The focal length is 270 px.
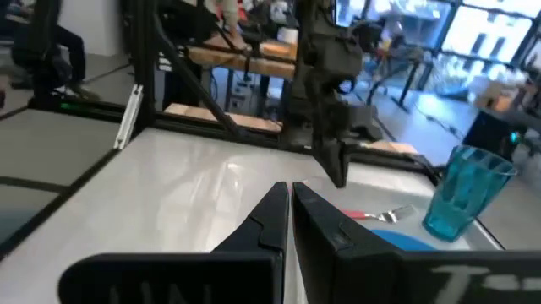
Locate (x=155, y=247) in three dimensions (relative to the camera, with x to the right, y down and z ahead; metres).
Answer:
(-0.160, 0.133, 0.383)

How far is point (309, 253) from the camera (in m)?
0.076

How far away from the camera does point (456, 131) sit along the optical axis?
3839 millimetres

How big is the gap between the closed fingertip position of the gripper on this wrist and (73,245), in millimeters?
386

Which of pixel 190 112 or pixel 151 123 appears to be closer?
pixel 151 123

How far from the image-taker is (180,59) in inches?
24.47

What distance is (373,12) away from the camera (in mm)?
4450

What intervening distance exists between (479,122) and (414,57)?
1.849m

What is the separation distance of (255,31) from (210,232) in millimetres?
1362

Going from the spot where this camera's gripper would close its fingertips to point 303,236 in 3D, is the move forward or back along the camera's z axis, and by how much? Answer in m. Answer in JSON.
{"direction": "back", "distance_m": 0.026}

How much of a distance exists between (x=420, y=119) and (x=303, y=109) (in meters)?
4.103

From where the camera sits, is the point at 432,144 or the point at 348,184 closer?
the point at 348,184

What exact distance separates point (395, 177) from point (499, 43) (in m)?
5.477

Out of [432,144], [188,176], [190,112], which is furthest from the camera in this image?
[432,144]

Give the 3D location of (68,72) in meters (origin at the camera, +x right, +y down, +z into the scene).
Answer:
(-0.497, -0.197, 0.677)

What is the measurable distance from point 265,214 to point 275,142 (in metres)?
0.628

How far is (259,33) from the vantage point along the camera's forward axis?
153.7cm

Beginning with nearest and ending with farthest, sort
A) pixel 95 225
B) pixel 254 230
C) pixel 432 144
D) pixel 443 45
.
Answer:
pixel 254 230
pixel 95 225
pixel 432 144
pixel 443 45

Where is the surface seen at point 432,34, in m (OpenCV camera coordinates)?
(2.693, -1.941, 4.519)

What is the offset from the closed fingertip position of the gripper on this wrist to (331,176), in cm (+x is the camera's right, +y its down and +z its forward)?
(9.1, 2.2, 34.2)

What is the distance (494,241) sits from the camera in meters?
0.501

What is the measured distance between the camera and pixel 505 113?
130.31 inches

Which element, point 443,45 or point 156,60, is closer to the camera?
point 156,60

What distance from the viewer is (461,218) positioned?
0.466 m

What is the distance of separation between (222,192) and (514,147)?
3.883 meters

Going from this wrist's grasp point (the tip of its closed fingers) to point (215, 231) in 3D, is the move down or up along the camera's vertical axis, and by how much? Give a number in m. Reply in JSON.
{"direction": "down", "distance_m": 0.106}

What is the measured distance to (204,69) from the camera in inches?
67.08
